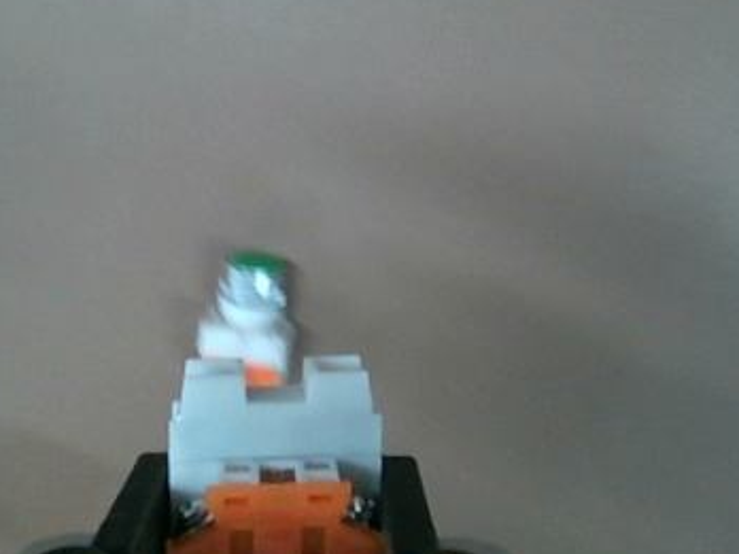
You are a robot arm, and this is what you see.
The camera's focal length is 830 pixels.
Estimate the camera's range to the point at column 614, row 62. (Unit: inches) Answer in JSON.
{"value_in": 13.7}
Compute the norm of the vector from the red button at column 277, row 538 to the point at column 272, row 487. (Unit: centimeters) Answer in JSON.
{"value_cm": 0.9}
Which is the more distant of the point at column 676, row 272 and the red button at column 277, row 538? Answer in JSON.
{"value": "point at column 676, row 272"}
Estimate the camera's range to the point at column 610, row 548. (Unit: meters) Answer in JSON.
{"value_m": 0.410}
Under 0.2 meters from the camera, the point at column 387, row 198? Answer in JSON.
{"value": false}
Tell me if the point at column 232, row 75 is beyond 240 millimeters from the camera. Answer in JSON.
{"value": true}
